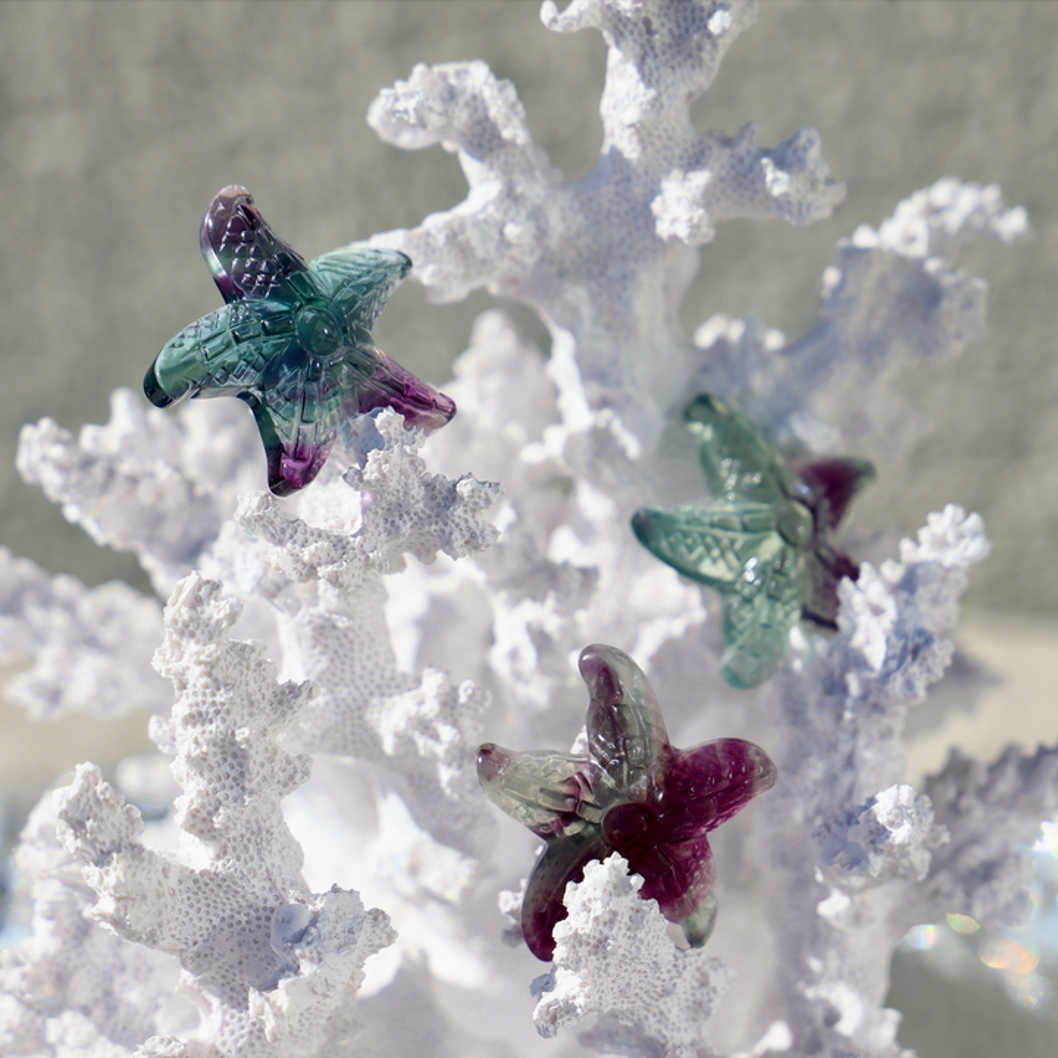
the depth at the carved fluorite starfish near (625, 803), in centimeters?

Roughly 18.9 cm.

the depth at the teal starfish near (291, 341), in centimeters?

Roughly 18.5 cm.

How far should the jaws open to grab the carved fluorite starfish near (625, 803), in centimeters?

Best guess: 3.8 cm.

How wide does the hand have to open to take the teal starfish near (291, 341), in centimeters?

Something like 3.5 cm.

